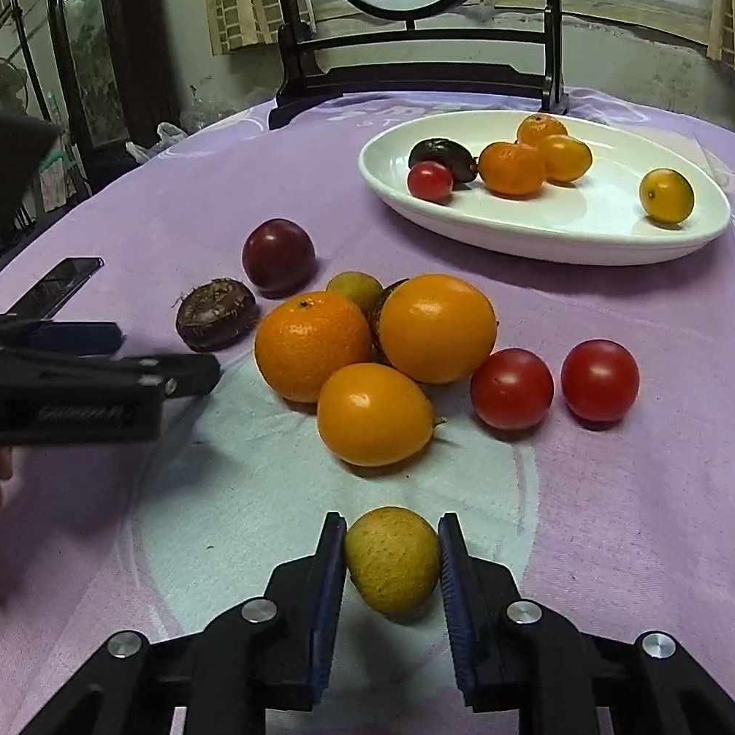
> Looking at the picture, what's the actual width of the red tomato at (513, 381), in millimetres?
~28 millimetres.
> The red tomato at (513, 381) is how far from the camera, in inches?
~6 inches.
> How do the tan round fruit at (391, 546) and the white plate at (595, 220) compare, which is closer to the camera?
The tan round fruit.
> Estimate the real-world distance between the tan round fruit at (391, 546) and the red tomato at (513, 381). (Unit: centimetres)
~7 centimetres.
